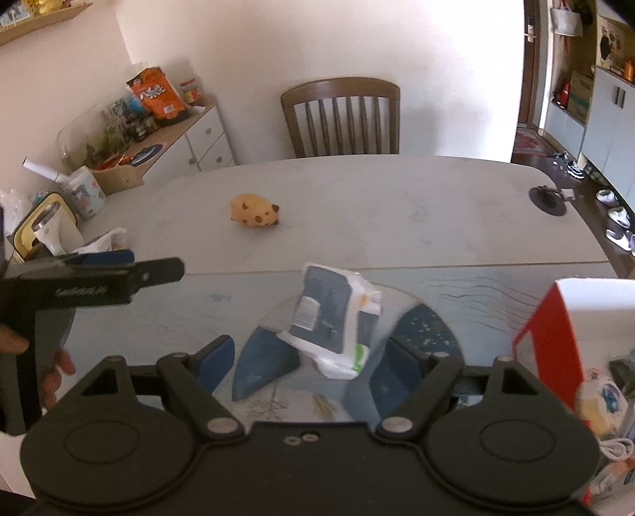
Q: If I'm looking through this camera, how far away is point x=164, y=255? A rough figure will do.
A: Roughly 46 cm
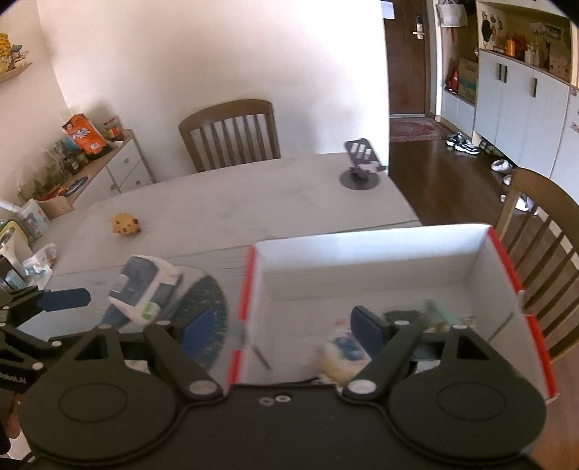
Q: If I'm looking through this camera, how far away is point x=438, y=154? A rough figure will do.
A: Roughly 195 cm
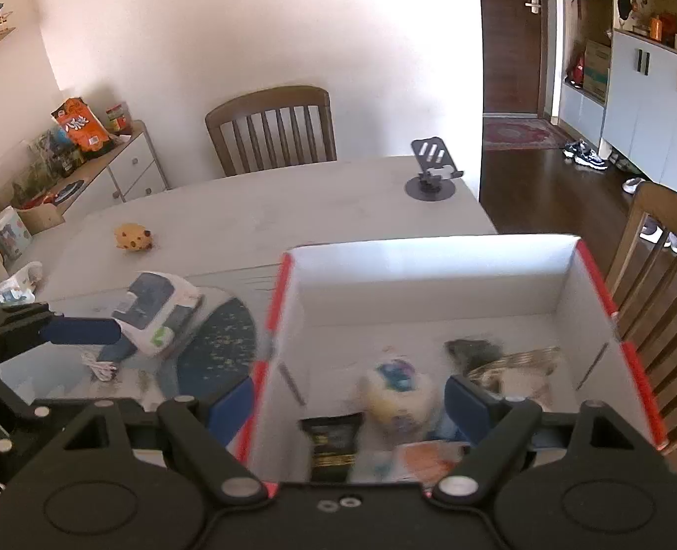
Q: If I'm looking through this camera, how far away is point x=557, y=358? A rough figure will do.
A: Roughly 29 cm
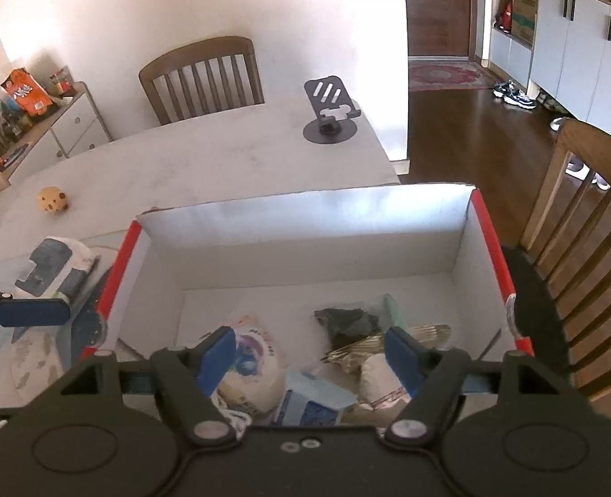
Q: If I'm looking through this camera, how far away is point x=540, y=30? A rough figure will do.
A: Roughly 145 cm
